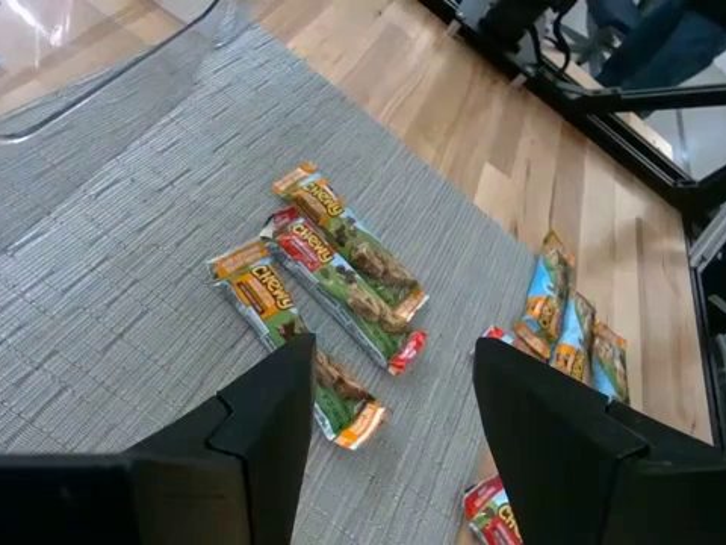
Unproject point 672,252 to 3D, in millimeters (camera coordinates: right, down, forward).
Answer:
(416, -27, 656)

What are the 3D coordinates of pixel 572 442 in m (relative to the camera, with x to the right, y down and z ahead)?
(0.029, 0.024, 0.068)

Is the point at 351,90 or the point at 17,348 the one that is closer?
the point at 17,348

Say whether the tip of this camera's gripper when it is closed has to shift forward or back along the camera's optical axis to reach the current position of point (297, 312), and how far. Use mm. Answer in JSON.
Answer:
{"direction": "forward", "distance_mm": 192}

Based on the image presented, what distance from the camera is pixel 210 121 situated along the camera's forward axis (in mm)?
363

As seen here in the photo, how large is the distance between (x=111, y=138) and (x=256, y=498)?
0.315m

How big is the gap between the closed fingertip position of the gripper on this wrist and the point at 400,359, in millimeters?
222

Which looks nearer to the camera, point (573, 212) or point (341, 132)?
point (341, 132)

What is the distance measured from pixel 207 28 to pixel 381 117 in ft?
0.561

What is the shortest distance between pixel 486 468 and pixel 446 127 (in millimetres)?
347

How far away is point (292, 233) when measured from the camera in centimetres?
33.2

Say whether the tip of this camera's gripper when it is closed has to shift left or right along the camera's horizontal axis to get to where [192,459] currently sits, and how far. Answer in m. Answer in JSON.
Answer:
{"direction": "left", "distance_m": 0.029}

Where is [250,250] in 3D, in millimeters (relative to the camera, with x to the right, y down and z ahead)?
(-72, -14, 315)

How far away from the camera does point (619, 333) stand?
1.646 ft

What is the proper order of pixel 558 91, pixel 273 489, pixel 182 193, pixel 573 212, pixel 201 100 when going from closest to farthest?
1. pixel 273 489
2. pixel 182 193
3. pixel 201 100
4. pixel 573 212
5. pixel 558 91

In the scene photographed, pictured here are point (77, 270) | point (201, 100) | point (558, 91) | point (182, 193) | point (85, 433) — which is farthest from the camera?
point (558, 91)

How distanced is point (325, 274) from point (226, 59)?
212 millimetres

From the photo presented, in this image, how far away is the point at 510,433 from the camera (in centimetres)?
8.7

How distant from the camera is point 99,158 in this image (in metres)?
0.304

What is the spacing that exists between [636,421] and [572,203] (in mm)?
567

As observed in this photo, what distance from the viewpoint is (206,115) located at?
0.363 meters

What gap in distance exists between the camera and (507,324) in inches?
16.30

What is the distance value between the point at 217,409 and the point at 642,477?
55 millimetres

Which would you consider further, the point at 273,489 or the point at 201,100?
the point at 201,100

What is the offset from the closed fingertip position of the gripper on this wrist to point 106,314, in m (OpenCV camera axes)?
(-0.148, 0.002, 0.153)

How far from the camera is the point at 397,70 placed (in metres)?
0.532

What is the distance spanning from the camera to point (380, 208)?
40.8 cm
